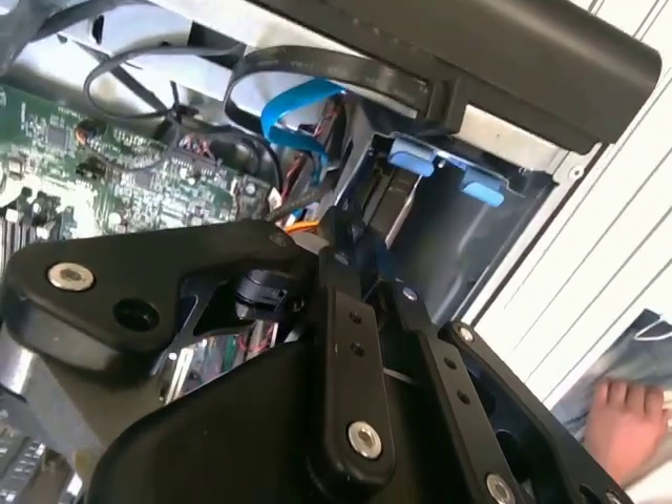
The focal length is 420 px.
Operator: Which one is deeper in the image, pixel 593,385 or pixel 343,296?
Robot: Pixel 593,385.
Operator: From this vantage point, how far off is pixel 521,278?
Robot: 380 mm.
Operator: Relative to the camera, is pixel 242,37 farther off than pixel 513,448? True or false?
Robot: True.
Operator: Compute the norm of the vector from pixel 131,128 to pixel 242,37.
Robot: 202 mm.
